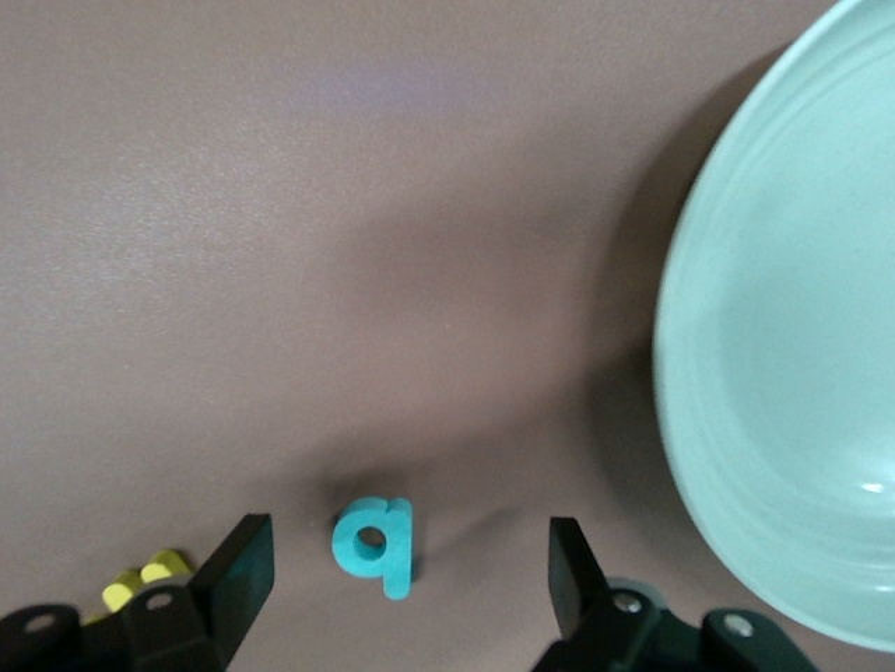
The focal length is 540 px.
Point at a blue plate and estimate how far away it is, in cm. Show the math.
Location: (775, 328)
Opposite edges: (774, 65), (774, 606)
Size in the image = 606 - 65 = 541 px
True size: about 14.5 cm
Depth = focal length * true size / size in the image = 540 * 14.5 / 541 = 14.5 cm
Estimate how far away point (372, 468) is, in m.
0.169
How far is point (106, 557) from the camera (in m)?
0.172
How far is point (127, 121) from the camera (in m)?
0.144
